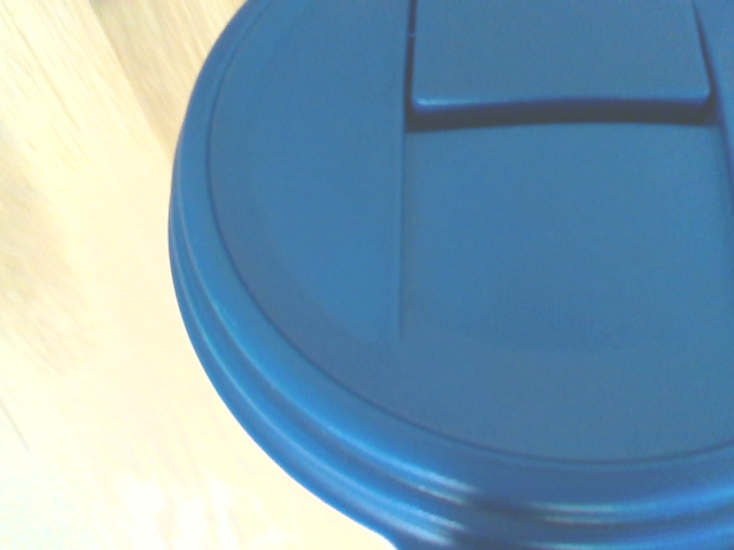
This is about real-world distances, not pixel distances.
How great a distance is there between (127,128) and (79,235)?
0.054 meters

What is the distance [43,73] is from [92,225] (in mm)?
67

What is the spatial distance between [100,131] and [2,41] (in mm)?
52

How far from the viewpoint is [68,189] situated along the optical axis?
0.312m

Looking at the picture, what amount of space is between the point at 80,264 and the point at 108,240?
17mm

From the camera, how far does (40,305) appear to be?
32.6 centimetres

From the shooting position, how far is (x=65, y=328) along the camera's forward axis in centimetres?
33.1

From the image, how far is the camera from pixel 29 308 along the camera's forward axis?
0.325 meters

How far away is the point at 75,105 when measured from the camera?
30.2 centimetres

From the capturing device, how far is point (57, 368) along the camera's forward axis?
0.337 metres

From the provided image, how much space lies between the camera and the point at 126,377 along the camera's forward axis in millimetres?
343

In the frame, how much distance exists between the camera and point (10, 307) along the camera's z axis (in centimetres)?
32.5

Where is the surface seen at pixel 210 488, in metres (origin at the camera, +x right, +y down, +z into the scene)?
(-0.084, 0.117, 0.372)

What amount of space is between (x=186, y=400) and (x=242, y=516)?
7.8cm

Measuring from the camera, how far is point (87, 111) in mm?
304

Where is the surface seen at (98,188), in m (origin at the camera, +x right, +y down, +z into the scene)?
(-0.121, -0.036, 0.314)

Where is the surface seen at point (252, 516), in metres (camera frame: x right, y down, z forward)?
(-0.063, 0.135, 0.381)

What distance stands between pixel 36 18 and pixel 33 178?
0.220 ft
